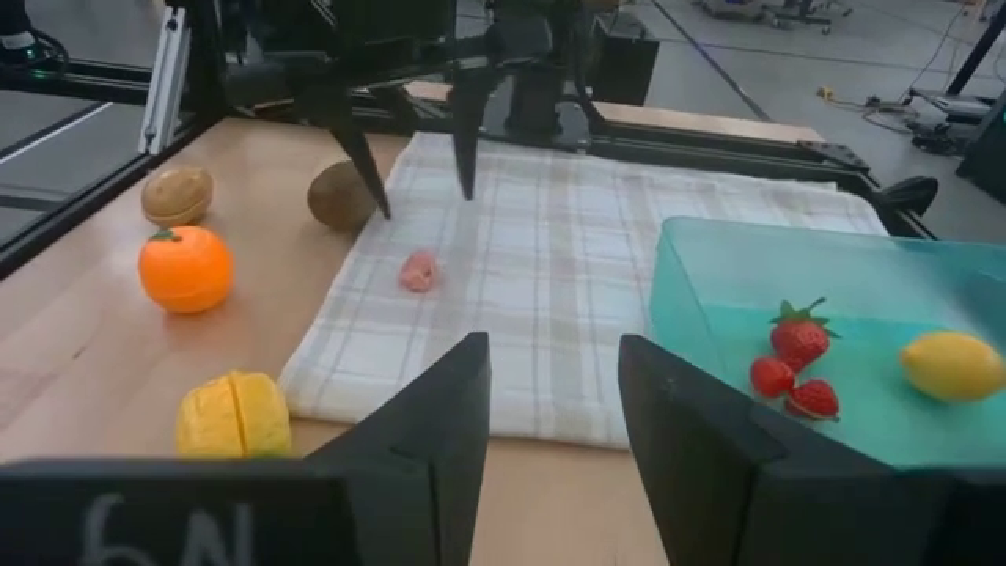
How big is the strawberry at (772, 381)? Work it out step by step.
Actual size ≈ 2.5 cm
Endpoints: (772, 357), (772, 398)
Apparent size = 398 - 357 = 41 px
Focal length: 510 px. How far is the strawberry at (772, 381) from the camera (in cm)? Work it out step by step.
Depth = focal length × actual size / apparent size = 510 × 2.5 / 41 = 31.1 cm
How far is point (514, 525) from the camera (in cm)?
24.5
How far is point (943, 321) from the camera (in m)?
0.384
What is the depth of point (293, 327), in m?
0.330
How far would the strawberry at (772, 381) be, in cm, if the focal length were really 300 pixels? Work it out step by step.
Depth = focal length × actual size / apparent size = 300 × 2.5 / 41 = 18.3 cm
